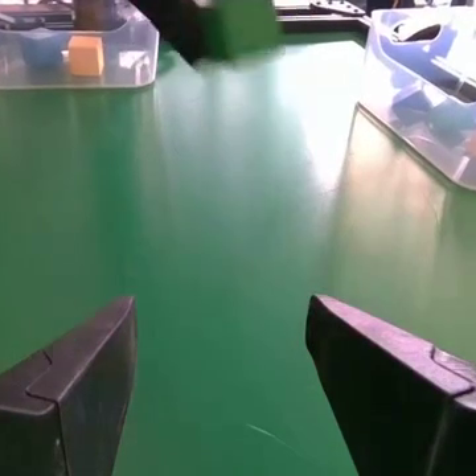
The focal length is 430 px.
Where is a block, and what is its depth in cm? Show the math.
Position in the image: (83, 45)
Edge pixels: (69, 56), (102, 56)
Size in pixels = 102 − 69 = 33 px
Real size ≈ 3.2 cm
Distance from the camera = focal length × real size / size in pixels = 430 × 3.2 / 33 = 41.7 cm
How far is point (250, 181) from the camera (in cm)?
33.9
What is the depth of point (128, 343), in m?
0.09
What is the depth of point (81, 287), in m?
0.25
